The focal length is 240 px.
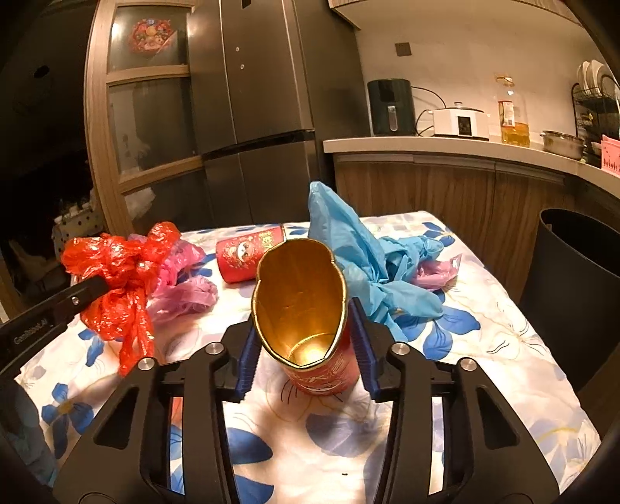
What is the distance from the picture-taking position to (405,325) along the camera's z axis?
0.184 m

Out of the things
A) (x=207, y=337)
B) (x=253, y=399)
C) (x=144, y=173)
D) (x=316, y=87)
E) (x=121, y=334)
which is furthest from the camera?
(x=144, y=173)

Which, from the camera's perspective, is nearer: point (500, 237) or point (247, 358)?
point (247, 358)

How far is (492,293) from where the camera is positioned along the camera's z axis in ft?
0.685

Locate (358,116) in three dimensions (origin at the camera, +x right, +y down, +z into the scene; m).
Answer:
(0.264, -0.671, 1.070)

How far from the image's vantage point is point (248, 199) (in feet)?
3.449

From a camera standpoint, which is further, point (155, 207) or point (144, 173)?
point (155, 207)

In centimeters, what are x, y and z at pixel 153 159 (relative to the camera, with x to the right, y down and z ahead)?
(-82.4, -46.6, 100.8)

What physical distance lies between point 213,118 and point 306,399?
1191 mm

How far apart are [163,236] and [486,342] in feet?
0.965

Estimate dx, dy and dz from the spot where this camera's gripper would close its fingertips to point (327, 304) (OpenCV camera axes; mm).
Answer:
(12, 0, 17)

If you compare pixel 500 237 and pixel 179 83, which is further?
pixel 179 83

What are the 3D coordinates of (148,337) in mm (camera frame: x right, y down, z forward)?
(-100, 57, 116)

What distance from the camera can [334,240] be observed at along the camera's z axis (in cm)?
18.5

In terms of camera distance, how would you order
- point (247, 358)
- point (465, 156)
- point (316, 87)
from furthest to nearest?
point (316, 87), point (465, 156), point (247, 358)

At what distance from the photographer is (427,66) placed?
33.91 inches

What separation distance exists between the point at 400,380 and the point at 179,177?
54.58 inches

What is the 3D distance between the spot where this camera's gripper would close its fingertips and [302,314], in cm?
2.2

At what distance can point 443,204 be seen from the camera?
2.315ft

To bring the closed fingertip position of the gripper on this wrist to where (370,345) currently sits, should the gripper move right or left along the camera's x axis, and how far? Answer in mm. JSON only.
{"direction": "right", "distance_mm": 23}

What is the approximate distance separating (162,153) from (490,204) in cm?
152.2

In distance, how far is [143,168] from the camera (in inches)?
37.92

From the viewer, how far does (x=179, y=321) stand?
21.9 centimetres

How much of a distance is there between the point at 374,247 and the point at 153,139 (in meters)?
1.317

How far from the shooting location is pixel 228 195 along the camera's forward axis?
112.5 centimetres

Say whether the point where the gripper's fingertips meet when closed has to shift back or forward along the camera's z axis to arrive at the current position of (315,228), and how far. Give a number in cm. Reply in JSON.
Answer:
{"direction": "forward", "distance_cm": 6.4}

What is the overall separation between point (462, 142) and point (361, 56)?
931 mm
